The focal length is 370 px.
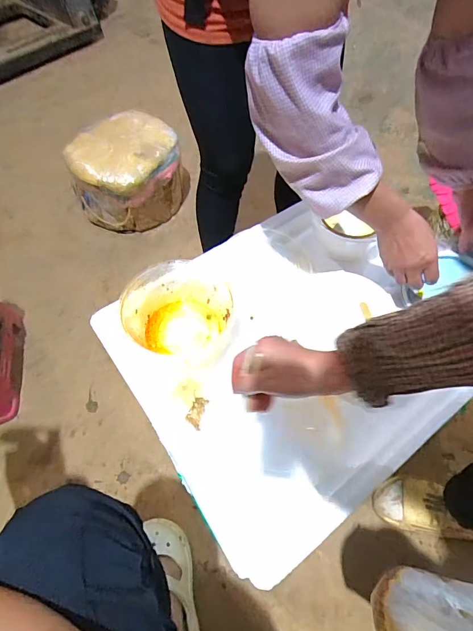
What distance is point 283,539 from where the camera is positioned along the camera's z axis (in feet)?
1.521

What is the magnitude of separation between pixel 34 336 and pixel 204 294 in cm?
67.7

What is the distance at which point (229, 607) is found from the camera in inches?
30.69

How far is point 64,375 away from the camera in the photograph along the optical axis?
1014 mm

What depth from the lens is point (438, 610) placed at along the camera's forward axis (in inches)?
15.13

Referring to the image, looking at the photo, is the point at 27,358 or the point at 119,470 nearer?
the point at 119,470

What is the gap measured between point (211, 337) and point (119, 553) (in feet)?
1.102

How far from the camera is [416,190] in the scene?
1.451 m

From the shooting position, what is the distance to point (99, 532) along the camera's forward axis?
39.1cm

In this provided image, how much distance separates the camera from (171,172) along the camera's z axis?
120.2cm

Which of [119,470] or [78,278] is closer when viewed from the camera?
[119,470]

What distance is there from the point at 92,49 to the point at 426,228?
1753 mm

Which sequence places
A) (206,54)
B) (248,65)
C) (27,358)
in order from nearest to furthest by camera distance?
1. (248,65)
2. (206,54)
3. (27,358)

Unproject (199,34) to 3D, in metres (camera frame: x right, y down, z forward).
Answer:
(-0.059, -0.451, 0.601)

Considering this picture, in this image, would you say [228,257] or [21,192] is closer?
[228,257]

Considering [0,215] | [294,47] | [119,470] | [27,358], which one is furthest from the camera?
[0,215]

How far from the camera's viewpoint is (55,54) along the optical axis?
5.319 ft

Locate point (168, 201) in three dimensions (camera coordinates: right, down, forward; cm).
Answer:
(-23.6, -39.6, 130.2)

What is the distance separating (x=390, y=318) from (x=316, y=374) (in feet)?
0.284

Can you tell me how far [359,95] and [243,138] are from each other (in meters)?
1.585

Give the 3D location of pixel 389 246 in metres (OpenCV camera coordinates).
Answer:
(0.220, -0.099, 0.537)

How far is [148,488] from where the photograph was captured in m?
0.875

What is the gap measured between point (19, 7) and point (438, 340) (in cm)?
238.5
